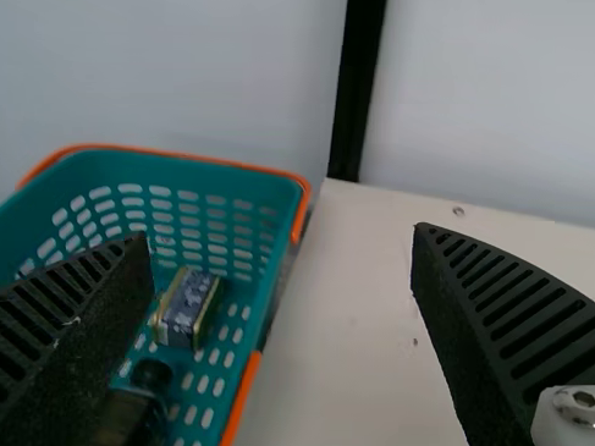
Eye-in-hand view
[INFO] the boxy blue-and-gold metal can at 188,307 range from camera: 55 cm
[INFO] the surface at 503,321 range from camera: 9 cm
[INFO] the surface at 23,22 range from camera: 66 cm
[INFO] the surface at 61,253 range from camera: 51 cm
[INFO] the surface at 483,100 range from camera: 56 cm
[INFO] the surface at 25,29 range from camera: 67 cm
